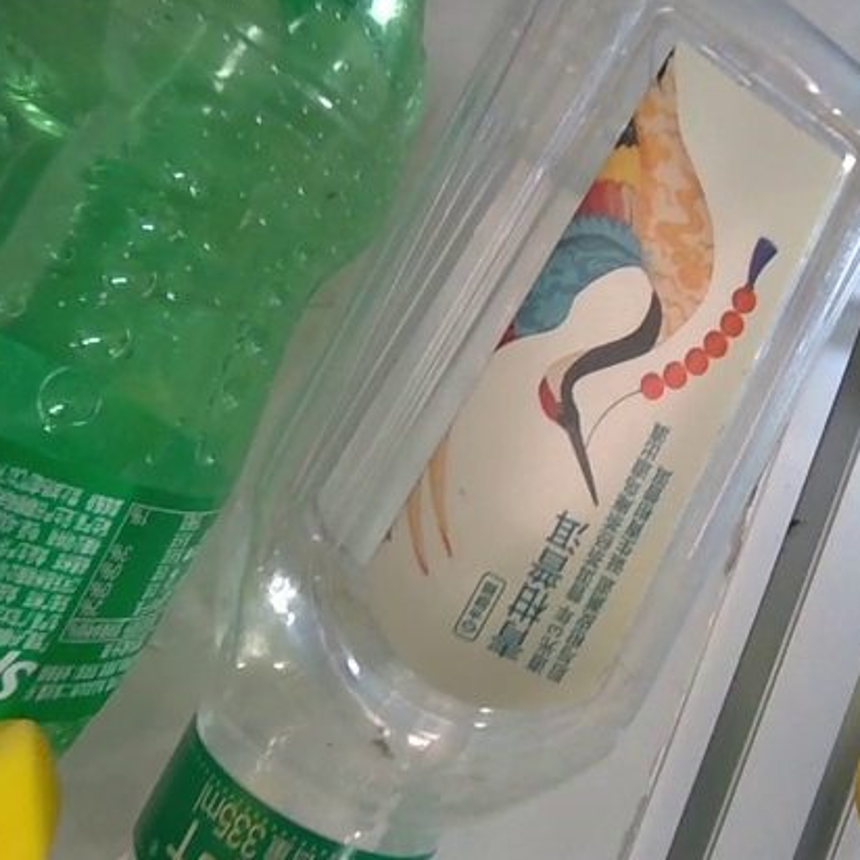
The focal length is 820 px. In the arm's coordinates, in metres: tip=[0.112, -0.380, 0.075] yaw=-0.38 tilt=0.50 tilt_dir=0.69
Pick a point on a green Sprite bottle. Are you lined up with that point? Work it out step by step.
Green Sprite bottle: at (46, 335)
Going straight down, the gripper lands at: (447, 751)
Error right in the picture: about -0.042 m
Error up in the picture: about 0.048 m
Picture right, in the arm's axes = (cos(yaw), sin(yaw)) = (cos(-0.38), sin(-0.38)) = (0.929, -0.371)
Picture up, in the arm's axes = (-sin(yaw), cos(yaw)) = (0.371, 0.929)
Move = error right * picture right + error up * picture up = -0.042 * (0.929, -0.371) + 0.048 * (0.371, 0.929) = (-0.021, 0.060) m
Target = tip + move = (0.112, -0.380) + (-0.021, 0.060) = (0.091, -0.320) m
Distance to move = sqrt((-0.021)^2 + 0.060^2) = 0.064 m
Lined up (within 0.02 m)? 0.064 >= 0.02, so no
